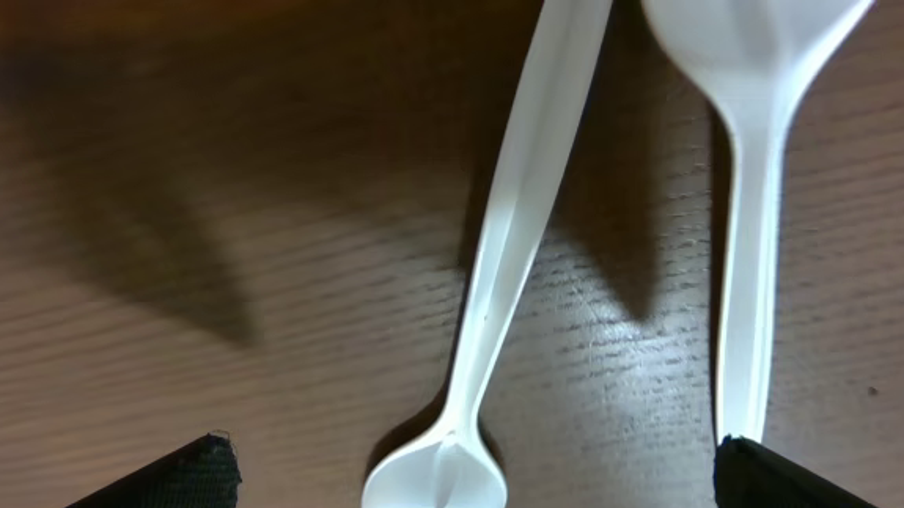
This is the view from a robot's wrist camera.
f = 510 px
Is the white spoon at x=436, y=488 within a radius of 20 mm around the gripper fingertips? No.
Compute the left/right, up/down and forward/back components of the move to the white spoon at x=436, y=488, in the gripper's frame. Left: 7 mm; down: 27 mm; forward: 19 mm.
